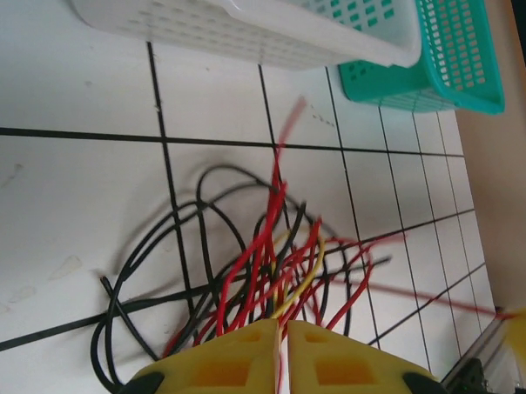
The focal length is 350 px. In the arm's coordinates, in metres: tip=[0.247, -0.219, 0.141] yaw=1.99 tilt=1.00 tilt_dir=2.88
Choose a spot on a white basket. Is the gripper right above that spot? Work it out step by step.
White basket: pixel (287, 34)
Going straight down, the gripper lands at: (112, 317)
Offset right in the picture ≈ 0.035 m
Offset up in the picture ≈ 0.139 m
Picture right, in the arm's axes = (cos(yaw), sin(yaw)) = (cos(1.99), sin(1.99)) = (-0.407, 0.913)
Picture up, in the arm's axes = (-sin(yaw), cos(yaw)) = (-0.913, -0.407)
Move = offset right · picture right + offset up · picture up = 0.035 · (-0.407, 0.913) + 0.139 · (-0.913, -0.407) = (-0.141, -0.025) m
Target = tip + move = (0.247, -0.219) + (-0.141, -0.025) = (0.106, -0.244) m
Distance to move = √((-0.141)² + (-0.025)²) = 0.143 m
Lined up (within 0.02 m)? 0.143 ≥ 0.02, so no
